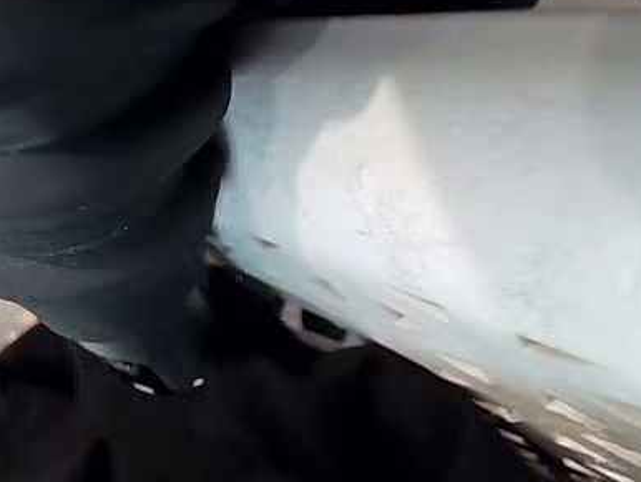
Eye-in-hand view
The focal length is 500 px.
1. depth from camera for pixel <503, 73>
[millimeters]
Pixel <503, 73> lies at roughly 46 mm from the camera.
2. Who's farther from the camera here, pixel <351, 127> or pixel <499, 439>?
Between pixel <351, 127> and pixel <499, 439>, the greater distance from the camera belongs to pixel <499, 439>.
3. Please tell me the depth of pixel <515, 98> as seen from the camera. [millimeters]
Pixel <515, 98> sits 45 mm from the camera.
